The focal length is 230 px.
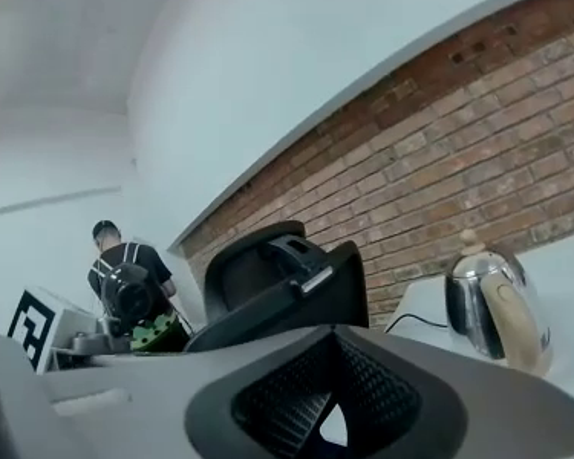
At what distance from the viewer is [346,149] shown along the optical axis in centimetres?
82.5

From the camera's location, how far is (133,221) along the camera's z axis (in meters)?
2.12

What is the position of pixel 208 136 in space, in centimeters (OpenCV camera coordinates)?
(-42.7, -48.2, 118.7)

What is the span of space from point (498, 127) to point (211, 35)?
1.40 metres

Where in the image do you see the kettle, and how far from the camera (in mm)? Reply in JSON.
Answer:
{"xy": [495, 305], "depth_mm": 187}

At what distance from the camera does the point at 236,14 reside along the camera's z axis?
872mm

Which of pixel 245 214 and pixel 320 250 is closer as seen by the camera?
pixel 320 250

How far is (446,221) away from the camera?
0.63 meters

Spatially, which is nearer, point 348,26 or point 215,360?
point 215,360

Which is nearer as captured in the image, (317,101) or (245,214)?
(317,101)

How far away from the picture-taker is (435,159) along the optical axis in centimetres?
61.3

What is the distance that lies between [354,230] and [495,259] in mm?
656

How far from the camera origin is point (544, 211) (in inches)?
16.26

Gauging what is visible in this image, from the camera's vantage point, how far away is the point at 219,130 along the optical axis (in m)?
1.11

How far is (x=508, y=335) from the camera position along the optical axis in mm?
165

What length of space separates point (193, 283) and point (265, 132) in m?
1.74

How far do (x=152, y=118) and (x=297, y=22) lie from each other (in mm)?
1593

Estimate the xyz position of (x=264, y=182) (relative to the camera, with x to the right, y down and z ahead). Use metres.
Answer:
(-0.121, -0.237, 1.187)
